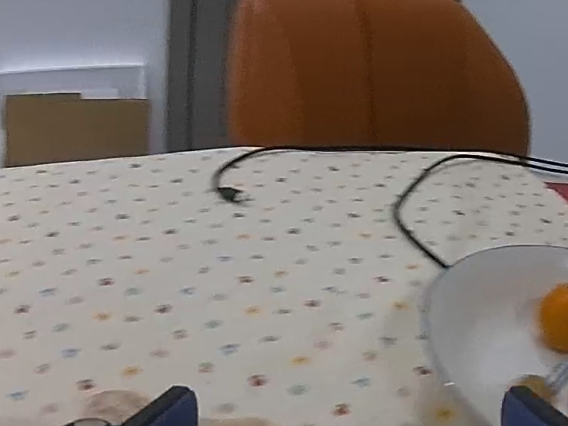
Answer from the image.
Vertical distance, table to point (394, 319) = 0.0 centimeters
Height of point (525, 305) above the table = 1.5 centimeters
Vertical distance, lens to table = 21.1 centimeters
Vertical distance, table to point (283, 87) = 4.4 centimeters
